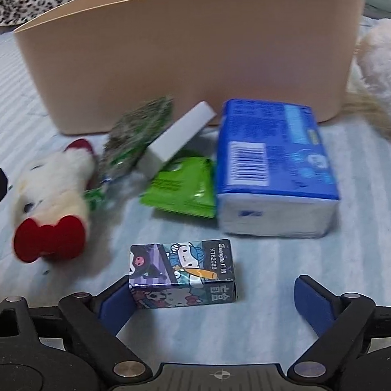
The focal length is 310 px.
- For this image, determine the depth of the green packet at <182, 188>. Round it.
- 7 in or so.
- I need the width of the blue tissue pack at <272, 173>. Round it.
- 3 in
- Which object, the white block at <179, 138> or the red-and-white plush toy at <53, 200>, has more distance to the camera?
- The white block is deeper.
